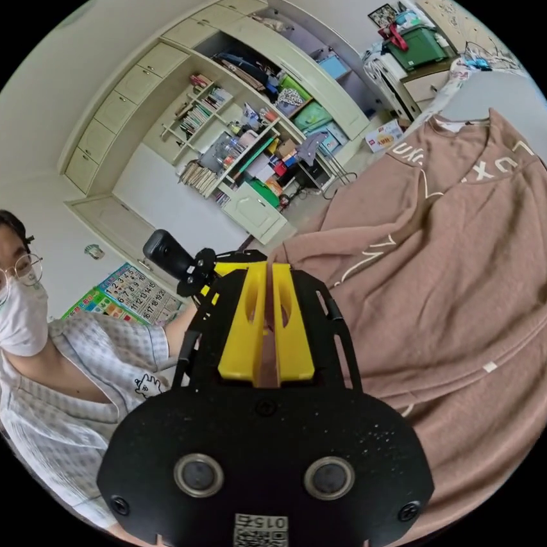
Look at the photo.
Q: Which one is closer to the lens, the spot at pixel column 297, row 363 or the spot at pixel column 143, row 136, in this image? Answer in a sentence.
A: The spot at pixel column 297, row 363 is the nearer one.
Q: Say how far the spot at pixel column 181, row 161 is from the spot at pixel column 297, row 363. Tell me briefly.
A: About 2.88 m.
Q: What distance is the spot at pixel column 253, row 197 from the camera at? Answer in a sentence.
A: The spot at pixel column 253, row 197 sits about 2.07 m away.
